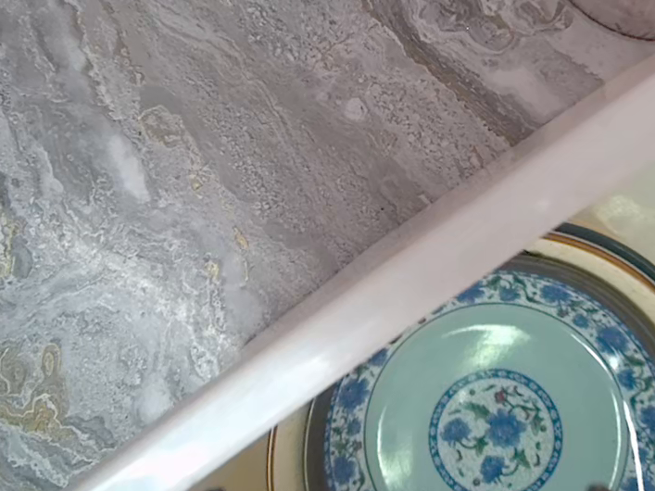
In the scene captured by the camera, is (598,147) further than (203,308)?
No

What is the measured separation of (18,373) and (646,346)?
30.1cm

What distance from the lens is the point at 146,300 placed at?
32.9 centimetres

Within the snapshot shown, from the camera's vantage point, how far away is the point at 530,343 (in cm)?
24.8

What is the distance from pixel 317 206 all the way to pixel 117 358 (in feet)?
0.415

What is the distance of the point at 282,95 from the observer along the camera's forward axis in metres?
0.297

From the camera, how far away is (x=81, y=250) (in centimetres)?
32.8

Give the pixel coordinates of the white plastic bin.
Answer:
(469, 195)

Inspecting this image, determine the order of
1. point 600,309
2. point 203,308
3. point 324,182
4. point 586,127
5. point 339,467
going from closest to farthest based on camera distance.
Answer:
point 586,127
point 600,309
point 339,467
point 324,182
point 203,308

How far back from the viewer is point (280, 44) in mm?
292

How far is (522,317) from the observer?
0.244m

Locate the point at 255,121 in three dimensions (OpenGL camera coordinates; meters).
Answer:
(-0.033, 0.057, -0.302)

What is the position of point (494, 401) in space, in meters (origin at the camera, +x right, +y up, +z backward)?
(0.069, -0.058, -0.256)

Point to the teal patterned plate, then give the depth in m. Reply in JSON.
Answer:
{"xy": [499, 431], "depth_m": 0.258}

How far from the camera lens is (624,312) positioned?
228 millimetres

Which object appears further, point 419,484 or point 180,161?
point 180,161

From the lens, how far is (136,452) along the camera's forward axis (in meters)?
0.140

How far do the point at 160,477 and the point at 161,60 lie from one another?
0.211 m

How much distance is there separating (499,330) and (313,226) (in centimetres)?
10.5
